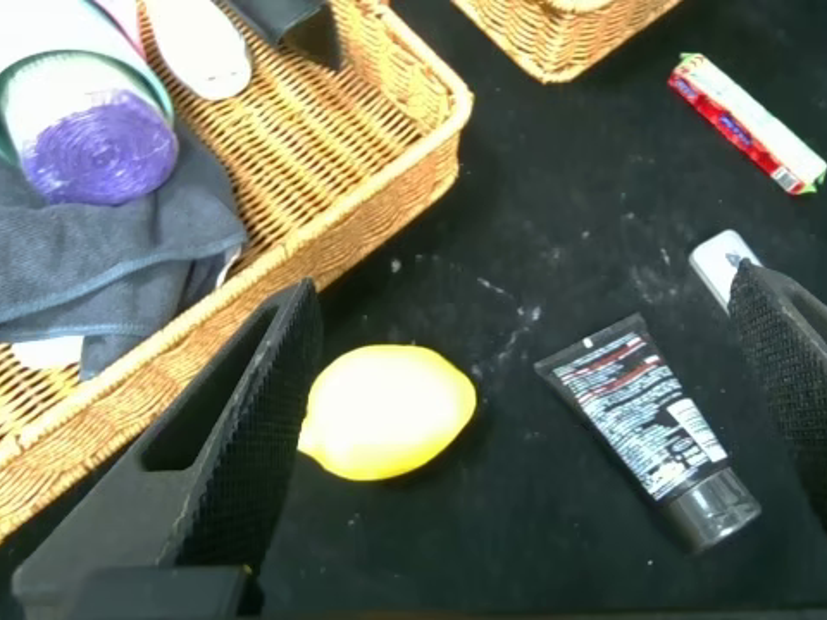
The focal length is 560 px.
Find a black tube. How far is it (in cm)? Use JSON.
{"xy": [607, 372], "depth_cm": 32.3}
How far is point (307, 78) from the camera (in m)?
0.374
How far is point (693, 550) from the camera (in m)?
0.275
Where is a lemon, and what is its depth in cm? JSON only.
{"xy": [393, 396], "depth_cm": 26.3}
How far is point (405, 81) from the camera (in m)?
0.344
